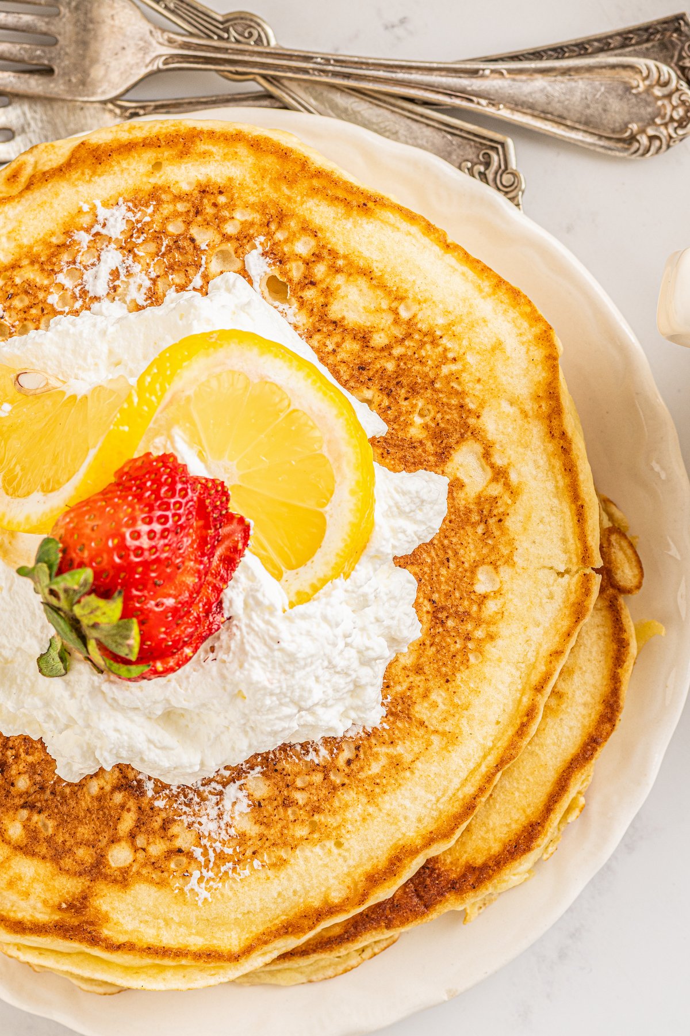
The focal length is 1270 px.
Tell me how wide the strawberry is.
roughly 1.5 in
Give me the direct distance from the lemon wedge at (x=252, y=449) to the strawberry at (x=140, y=570).
roughly 1.6 in
How long is it, the strawberry leaves?
roughly 1.2 in
How much does the lemon wedge at (x=252, y=449) measure along its longest side?
roughly 2.4 in
